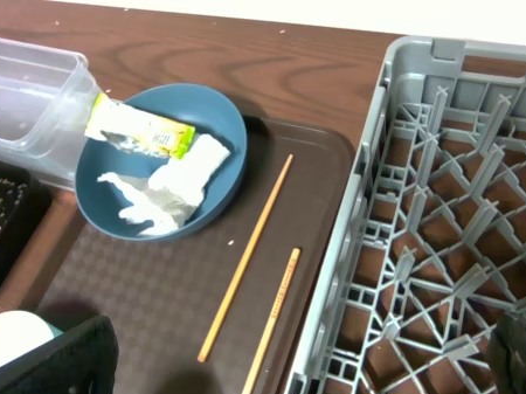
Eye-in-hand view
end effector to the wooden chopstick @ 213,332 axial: 214 mm
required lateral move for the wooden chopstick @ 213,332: left
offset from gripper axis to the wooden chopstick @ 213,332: left: 83 mm and down: 192 mm
